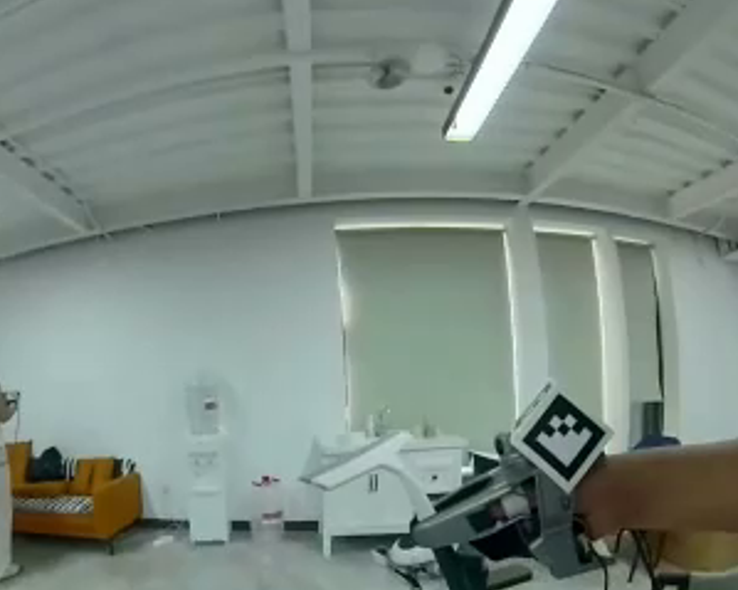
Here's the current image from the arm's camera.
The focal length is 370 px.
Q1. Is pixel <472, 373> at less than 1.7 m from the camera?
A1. No

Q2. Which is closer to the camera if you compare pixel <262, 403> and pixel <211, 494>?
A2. pixel <211, 494>

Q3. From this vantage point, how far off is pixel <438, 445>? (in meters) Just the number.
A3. 2.74

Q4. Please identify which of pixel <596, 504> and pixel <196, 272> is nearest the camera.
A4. pixel <596, 504>

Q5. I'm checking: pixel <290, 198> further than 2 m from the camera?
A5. Yes

